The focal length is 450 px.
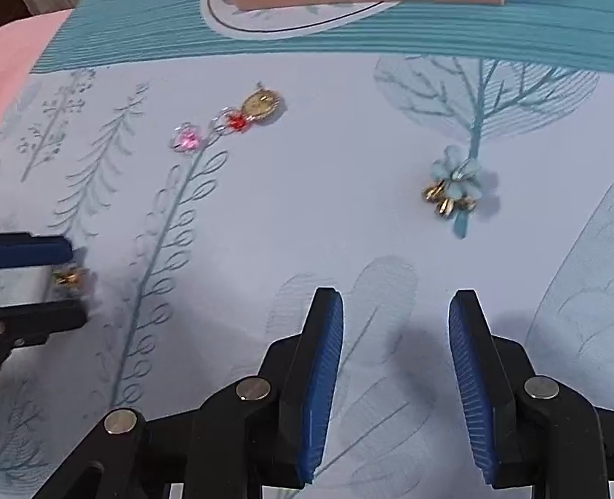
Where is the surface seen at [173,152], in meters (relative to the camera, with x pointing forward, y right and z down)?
(0.226, -0.072, -0.049)

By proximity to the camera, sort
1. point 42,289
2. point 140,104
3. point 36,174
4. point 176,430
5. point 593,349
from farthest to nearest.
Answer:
point 36,174, point 140,104, point 42,289, point 593,349, point 176,430

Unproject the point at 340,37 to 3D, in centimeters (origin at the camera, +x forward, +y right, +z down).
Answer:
(21.1, 1.5, -10.8)

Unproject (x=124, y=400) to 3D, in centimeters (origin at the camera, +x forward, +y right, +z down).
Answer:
(18.2, -8.4, 6.9)

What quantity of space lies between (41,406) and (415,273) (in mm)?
210

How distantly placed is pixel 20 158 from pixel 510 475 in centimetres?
38.7

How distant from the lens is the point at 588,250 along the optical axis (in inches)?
5.01

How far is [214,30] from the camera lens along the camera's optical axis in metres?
0.260

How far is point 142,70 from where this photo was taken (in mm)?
276

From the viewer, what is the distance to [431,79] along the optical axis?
17.8cm

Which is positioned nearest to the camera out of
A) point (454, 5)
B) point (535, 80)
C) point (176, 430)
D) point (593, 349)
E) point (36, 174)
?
point (176, 430)

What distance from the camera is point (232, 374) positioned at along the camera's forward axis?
165 millimetres

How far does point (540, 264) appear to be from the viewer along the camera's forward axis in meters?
0.133

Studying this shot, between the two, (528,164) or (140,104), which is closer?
(528,164)

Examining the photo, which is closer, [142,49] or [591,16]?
[591,16]

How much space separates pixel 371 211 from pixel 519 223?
0.055 metres

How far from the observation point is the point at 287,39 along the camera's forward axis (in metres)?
0.226

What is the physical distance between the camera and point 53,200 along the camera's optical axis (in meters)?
0.262

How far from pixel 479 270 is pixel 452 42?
0.111 m

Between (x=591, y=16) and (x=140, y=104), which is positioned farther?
(x=140, y=104)

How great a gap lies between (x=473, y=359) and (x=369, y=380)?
0.062 m

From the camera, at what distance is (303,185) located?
0.183 metres

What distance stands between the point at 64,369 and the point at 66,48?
12.65 inches
